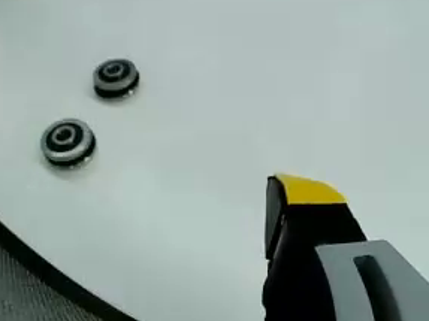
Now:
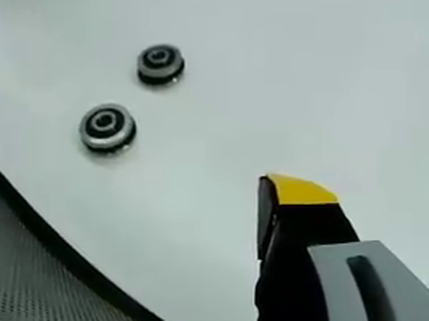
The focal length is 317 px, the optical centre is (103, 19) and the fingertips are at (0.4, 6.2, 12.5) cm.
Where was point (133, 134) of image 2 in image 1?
[92, 146]
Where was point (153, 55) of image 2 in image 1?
[108, 70]
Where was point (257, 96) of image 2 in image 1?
[214, 102]
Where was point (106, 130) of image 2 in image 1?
[66, 144]
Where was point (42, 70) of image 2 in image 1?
[2, 89]
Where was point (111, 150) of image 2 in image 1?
[72, 162]
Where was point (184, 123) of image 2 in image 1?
[142, 133]
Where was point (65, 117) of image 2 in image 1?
[25, 132]
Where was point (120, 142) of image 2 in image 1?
[80, 155]
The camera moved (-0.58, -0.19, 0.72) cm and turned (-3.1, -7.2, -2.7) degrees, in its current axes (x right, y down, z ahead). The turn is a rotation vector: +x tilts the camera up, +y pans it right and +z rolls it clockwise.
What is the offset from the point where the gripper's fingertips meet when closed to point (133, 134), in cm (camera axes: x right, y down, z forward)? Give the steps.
Match in image 1: (92, 146)
Lens distortion: small
Without the rotation = (92, 146) rotated by (3.1, 7.2, 2.7) degrees = (126, 127)
Disparity in x = 126 - 133 = -7 px, too small to triangulate
Depth ≈ 23.0 cm
Right of the camera ≈ 2.3 cm
Down from the camera ≈ 8.8 cm
From the fingertips = (right, down, depth) - fingertips = (2.3, 8.8, 23.0) - (0.4, 6.2, 12.5) = (1.9, 2.6, 10.5) cm
Is that point where the fingertips would close? no
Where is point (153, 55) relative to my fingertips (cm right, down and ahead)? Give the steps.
Match in image 1: (108, 70)
Lens distortion: small
Without the rotation = (108, 70) rotated by (3.1, 7.2, 2.7) degrees = (146, 54)
Disparity in x = 146 - 153 = -7 px, too small to triangulate
Depth ≈ 28.5 cm
Right of the camera = (x - centre x) × depth / focal length = (153 - 103) × 28.5 / 317 = 4.5 cm
Down from the camera = (y - centre y) × depth / focal length = (55 - 19) × 28.5 / 317 = 3.2 cm
From the fingertips = (right, down, depth) - fingertips = (4.5, 3.2, 28.5) - (0.4, 6.2, 12.5) = (4.1, -3.0, 16.0) cm
Is that point where the fingertips would close? no
